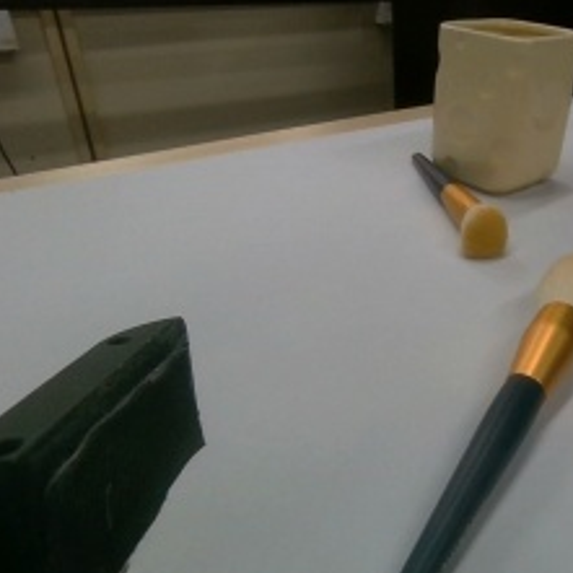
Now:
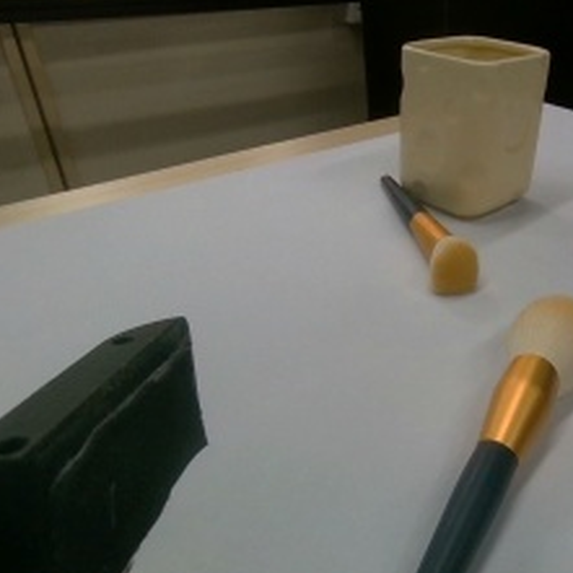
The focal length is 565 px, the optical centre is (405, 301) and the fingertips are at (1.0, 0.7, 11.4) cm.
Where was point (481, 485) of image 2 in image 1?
[510, 412]
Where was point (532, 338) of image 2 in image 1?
[561, 288]
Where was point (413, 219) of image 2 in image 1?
[444, 190]
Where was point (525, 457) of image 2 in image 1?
[551, 394]
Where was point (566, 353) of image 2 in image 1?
out of view
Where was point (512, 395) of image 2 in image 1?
[541, 336]
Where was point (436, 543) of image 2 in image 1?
[456, 480]
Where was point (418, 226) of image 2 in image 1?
[449, 197]
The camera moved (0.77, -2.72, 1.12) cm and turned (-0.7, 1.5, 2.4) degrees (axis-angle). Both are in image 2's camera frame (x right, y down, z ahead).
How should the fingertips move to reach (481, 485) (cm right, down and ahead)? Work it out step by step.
Match in image 1: (510, 412)
Lens distortion: small
Corrected for the turn = (510, 412) rotated by (0.7, -1.5, -2.4) degrees = (499, 400)
Shift in y = 400 − 485 = -85 px
Pixels from centre = 400 − 301 = 99 px
Depth = (focal length × move down − pixels from centre × move ahead) ÷ shift = (565 × (-2.72) − 99 × 1.12) ÷ (-85) = (-1536.8 − 110.88) ÷ (-85) = -1647.68 ÷ (-85) = 19.4 cm
Right of the camera = (x − centre x) × depth ÷ focal length = (481 − 405) × 19.4 ÷ 565 = 2.6 cm
Down from the camera = (y − centre y) × depth ÷ focal length = (485 − 301) × 19.4 ÷ 565 = 6.3 cm
From the fingertips = (right, down, depth) − fingertips = (2.6, 6.3, 19.4) − (1.0, 0.7, 11.4) = (1.6, 5.6, 8.0) cm
Between the fingers? no
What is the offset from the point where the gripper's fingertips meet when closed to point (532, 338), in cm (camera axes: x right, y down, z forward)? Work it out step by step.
Match in image 1: (561, 288)
Lens distortion: small
Corrected for the turn = (561, 288) rotated by (0.7, -1.5, -2.4) degrees = (544, 275)
Shift in y = 275 − 338 = -63 px
Pixels from centre = 275 − 301 = -26 px
Depth = (focal length × move down − pixels from centre × move ahead) ÷ shift = (565 × (-2.72) − (-26) × 1.12) ÷ (-63) = (-1536.8 − (-29.12)) ÷ (-63) = -1507.68 ÷ (-63) = 23.9 cm
Right of the camera = (x − centre x) × depth ÷ focal length = (532 − 405) × 23.9 ÷ 565 = 5.4 cm
Down from the camera = (y − centre y) × depth ÷ focal length = (338 − 301) × 23.9 ÷ 565 = 1.6 cm
From the fingertips = (right, down, depth) − fingertips = (5.4, 1.6, 23.9) − (1.0, 0.7, 11.4) = (4.4, 0.9, 12.5) cm
Between the fingers? no
